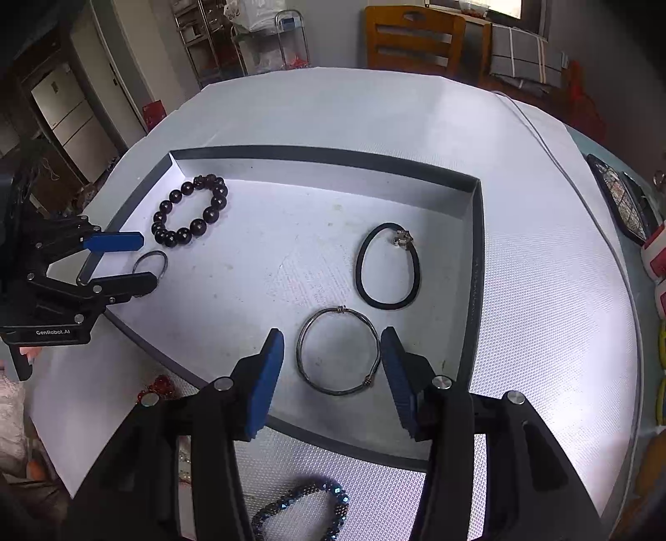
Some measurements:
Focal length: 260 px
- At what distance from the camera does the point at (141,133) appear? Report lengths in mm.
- About 2201 mm.
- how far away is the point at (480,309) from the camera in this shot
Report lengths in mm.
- 100 mm, roughly.
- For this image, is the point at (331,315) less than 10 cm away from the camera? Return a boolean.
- false
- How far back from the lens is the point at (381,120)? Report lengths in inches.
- 10.2 in or so.
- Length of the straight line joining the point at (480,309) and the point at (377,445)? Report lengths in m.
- It's about 0.087 m.
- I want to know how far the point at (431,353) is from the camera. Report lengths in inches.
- It's 5.2 in away.
